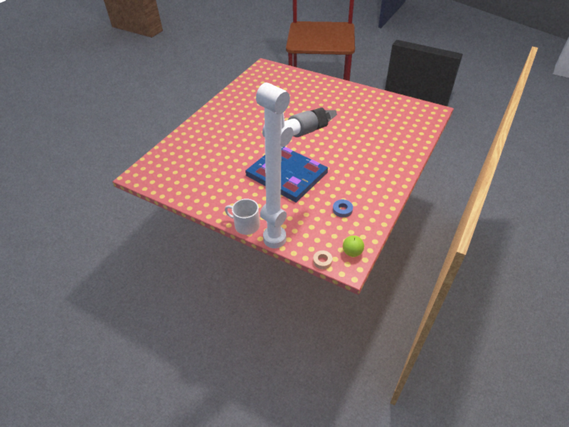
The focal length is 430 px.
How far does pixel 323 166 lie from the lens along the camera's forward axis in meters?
1.632

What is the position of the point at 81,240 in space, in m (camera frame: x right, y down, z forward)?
(-1.081, 0.146, 2.290)

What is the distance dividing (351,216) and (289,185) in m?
0.253

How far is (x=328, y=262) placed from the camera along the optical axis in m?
1.341

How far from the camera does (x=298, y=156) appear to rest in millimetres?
1675

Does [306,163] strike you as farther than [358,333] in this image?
No

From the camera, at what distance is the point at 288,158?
1.671m

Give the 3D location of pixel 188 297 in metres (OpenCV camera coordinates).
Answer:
(-0.454, 0.396, 2.038)

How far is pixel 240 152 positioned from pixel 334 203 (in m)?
0.476

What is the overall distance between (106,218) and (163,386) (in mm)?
1058

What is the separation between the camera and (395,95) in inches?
78.89

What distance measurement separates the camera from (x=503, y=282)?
6.728ft

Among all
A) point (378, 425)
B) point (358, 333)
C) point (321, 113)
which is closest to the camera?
point (321, 113)

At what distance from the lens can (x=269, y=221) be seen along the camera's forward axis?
132.4cm

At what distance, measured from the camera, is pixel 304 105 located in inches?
77.39

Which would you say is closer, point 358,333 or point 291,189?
point 291,189

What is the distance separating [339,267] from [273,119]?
0.530 meters

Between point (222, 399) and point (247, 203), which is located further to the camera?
point (222, 399)

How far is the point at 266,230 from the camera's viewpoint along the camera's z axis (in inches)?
55.78

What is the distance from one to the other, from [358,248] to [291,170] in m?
0.445

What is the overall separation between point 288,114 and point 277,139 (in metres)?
0.842

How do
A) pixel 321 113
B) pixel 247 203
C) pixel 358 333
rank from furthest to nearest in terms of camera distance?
pixel 358 333
pixel 247 203
pixel 321 113

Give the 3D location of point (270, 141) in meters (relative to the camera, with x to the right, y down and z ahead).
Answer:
(-0.036, -0.187, 1.122)
